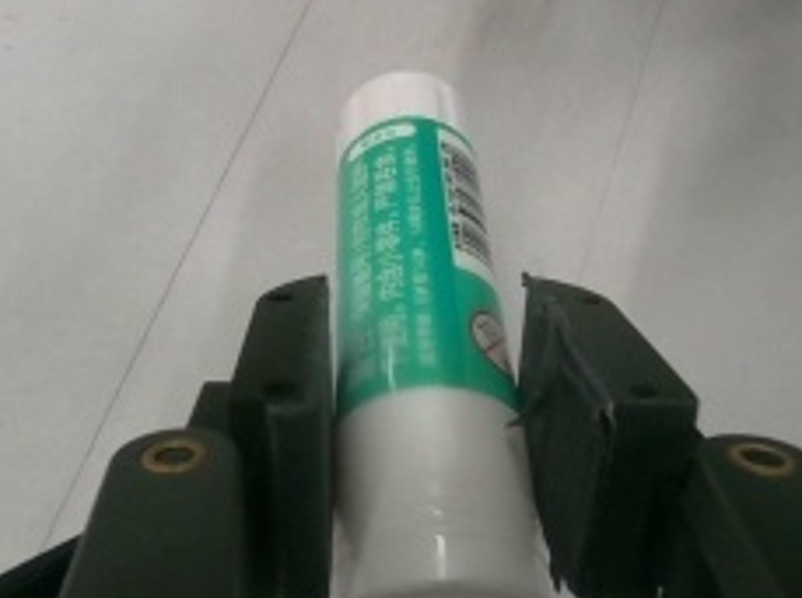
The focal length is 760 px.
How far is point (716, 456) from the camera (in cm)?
7.6
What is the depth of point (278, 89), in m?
0.199
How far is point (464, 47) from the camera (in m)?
0.204
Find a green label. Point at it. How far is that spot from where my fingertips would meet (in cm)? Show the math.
Where the fingertips would meet: at (408, 383), depth ≈ 10.8 cm
Green label: at (418, 302), depth ≈ 9.2 cm
Ahead = object depth - fingertip depth = 9.2 - 10.8 = -1.6 cm
Right of the fingertips ≈ 0.1 cm
Down from the fingertips ≈ -0.9 cm
Distance = √(ahead² + right² + down²) = √((-1.6)² + 0.1² + (-0.9)²) = 1.8 cm
